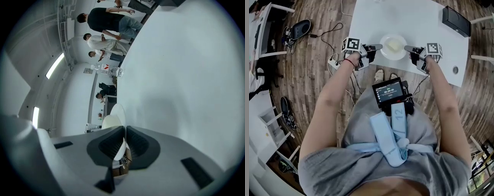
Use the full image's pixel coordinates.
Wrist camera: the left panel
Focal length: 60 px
- the surface at (88,118) distance from lens: 7.6 ft
- which farther the surface at (108,101) or the surface at (96,51): The surface at (108,101)
- the surface at (114,94) z distance from camera: 8.5 ft
